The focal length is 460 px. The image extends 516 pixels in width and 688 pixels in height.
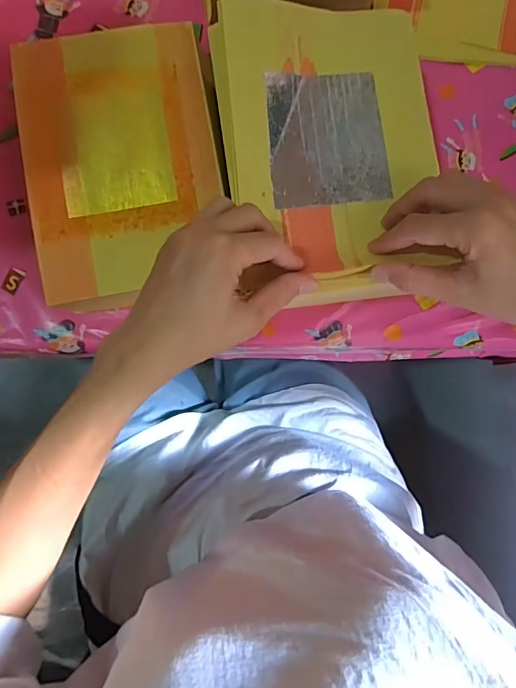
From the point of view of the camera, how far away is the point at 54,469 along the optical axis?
0.931 ft

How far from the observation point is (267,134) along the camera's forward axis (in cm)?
34.0

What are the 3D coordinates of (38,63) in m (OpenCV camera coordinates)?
(-0.189, -0.242, 0.386)

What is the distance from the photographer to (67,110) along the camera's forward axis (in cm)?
38.8

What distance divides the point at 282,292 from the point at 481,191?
142 millimetres

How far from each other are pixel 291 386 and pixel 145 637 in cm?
37.0

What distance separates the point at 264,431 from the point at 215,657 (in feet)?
1.134

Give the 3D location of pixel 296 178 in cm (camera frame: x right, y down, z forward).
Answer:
(3.0, -12.8, 34.5)

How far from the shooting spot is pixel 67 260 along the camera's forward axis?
38.7 centimetres

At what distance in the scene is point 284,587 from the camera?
0.283 meters

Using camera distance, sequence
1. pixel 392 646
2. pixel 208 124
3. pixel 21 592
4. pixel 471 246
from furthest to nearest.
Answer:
pixel 208 124
pixel 21 592
pixel 471 246
pixel 392 646

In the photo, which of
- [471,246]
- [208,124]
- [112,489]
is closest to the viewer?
[471,246]

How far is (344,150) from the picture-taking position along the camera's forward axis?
1.139 ft

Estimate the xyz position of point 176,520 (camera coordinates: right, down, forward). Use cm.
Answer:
(-7.6, 16.5, 46.7)

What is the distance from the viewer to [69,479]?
28.6 cm

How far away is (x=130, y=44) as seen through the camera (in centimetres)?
38.8

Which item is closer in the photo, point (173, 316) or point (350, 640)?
point (350, 640)

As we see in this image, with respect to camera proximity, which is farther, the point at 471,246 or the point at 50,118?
the point at 50,118

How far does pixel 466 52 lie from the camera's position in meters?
0.452

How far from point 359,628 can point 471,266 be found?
0.210 metres

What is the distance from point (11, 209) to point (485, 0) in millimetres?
534

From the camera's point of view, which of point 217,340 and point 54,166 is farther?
point 54,166

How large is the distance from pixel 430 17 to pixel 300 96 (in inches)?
9.24
